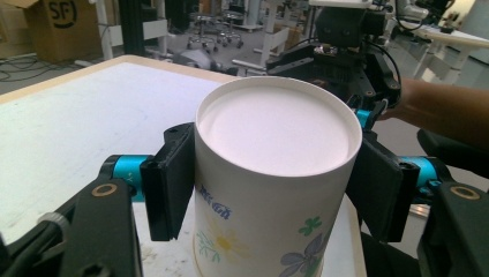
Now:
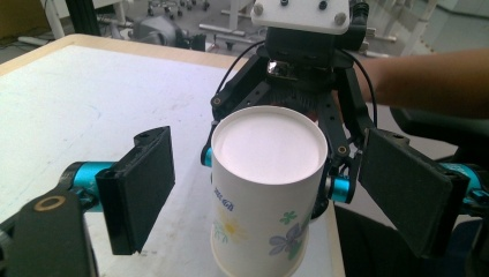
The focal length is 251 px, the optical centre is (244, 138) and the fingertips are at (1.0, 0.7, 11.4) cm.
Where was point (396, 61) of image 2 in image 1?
[428, 84]
